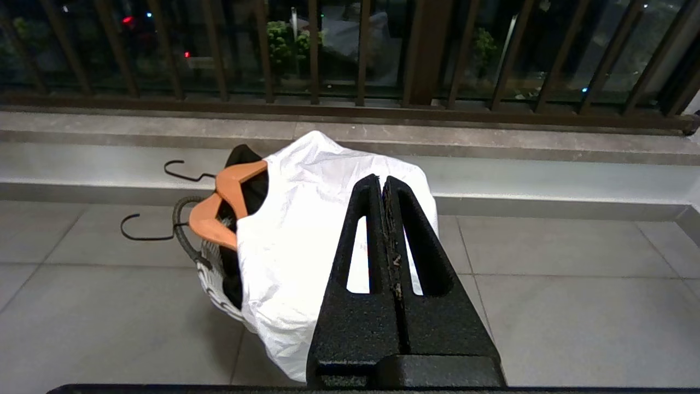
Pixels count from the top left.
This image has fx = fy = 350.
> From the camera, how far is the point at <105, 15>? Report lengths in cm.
84.1 centimetres
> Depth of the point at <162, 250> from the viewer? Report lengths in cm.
98.2 centimetres
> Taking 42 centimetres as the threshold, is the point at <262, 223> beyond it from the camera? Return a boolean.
True
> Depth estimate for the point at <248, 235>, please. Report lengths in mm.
562 millimetres
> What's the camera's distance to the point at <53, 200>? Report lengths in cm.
110.0 centimetres
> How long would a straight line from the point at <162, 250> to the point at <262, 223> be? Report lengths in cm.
55.6 centimetres
